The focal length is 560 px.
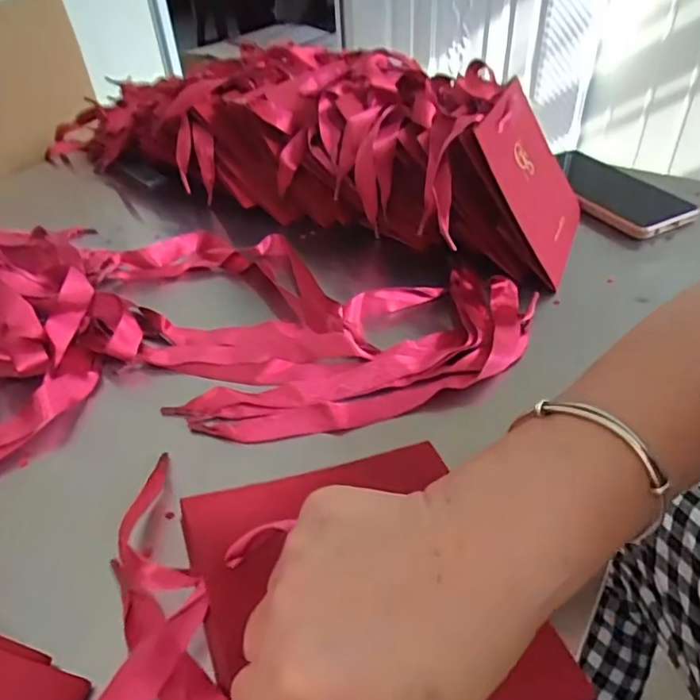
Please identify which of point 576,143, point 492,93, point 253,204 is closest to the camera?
point 492,93

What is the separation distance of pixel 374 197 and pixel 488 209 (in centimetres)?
10.2

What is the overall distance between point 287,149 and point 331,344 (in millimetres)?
220

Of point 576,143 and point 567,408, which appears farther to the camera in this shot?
point 576,143

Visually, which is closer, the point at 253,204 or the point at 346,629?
the point at 346,629

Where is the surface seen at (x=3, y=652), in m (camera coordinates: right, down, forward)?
(-0.142, 0.124, 0.232)

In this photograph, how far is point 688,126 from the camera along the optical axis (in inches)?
70.72

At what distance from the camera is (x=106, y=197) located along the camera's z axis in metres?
0.742

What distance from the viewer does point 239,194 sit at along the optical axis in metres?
0.552

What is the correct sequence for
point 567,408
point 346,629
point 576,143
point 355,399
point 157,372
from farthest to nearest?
point 576,143 → point 157,372 → point 355,399 → point 567,408 → point 346,629

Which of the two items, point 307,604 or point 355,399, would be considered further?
point 355,399

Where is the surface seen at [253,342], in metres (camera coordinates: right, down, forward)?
(-0.070, -0.005, 0.407)

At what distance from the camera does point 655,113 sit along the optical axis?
1802 millimetres

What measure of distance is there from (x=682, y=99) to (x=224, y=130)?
1807mm

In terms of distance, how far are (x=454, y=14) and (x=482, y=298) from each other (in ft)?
6.016

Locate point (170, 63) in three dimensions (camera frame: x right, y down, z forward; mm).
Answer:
(-443, -707, 1389)

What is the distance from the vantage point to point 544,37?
5.440ft

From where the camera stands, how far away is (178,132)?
1.872 feet

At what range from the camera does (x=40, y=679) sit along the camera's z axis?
9.10 inches

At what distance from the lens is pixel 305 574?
0.184 m

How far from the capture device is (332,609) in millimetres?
175

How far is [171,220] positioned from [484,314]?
0.424m

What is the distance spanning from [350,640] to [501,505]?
0.067 metres
